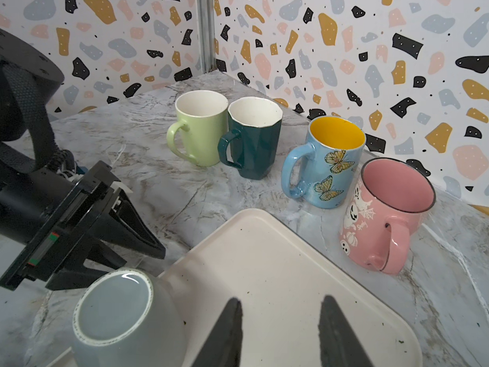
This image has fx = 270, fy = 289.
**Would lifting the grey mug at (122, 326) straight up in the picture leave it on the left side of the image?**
Yes

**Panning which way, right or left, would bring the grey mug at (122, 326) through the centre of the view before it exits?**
Left

